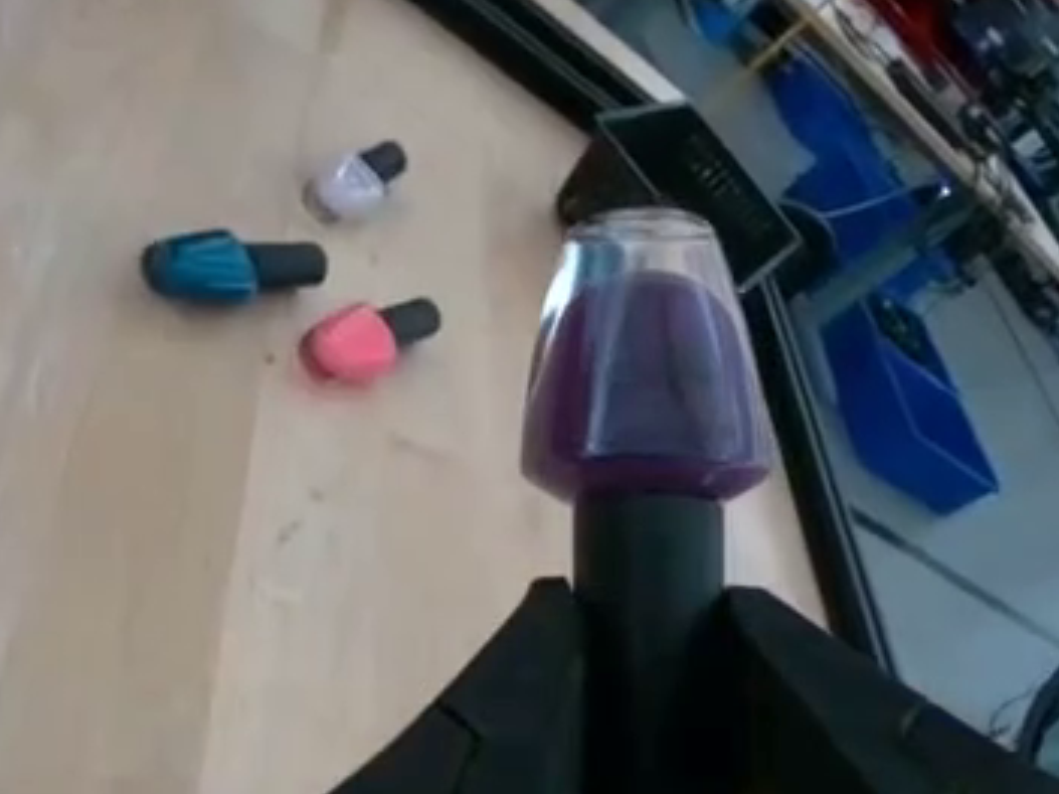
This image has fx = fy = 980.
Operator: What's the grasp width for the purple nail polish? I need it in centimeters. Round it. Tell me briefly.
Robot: Around 2 cm, I'd say.
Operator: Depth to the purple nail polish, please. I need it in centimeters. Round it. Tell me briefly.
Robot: Roughly 10 cm from the viewpoint.
